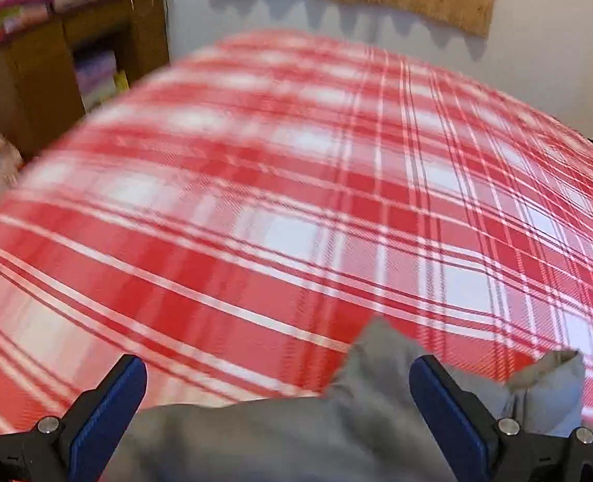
**How far away does the red plaid bed @ x=273, y=218 sit from the point where this was shot?
1. 11.4 in 2. 21.8 in**
1

**what depth is the surface at x=404, y=339 at
1. 7.1 in 2. 15.0 in**
1

**between the surface at x=259, y=217 and the brown wooden desk @ x=67, y=63 which is further from camera
1. the surface at x=259, y=217 2. the brown wooden desk @ x=67, y=63**
2

**Note to self: check how much farther the surface at x=357, y=239 is from the camera than the grey puffer jacket @ x=299, y=467.
1. 6.2 in 2. 1.3 in 3. 2.8 in**
1

**If you measured from the camera, how much farther would the surface at x=377, y=41 be than the surface at x=413, y=62?
1. 14.6 in 2. 117.1 in 3. 58.5 in 4. 29.2 in**
4

**Could you estimate how far the surface at x=458, y=121 is from the camera?
1. 9.2 in 2. 19.9 in 3. 43.3 in 4. 4.2 in**
2

**Quick one: depth of the surface at x=508, y=323?
1. 4.9 in 2. 9.3 in**
2

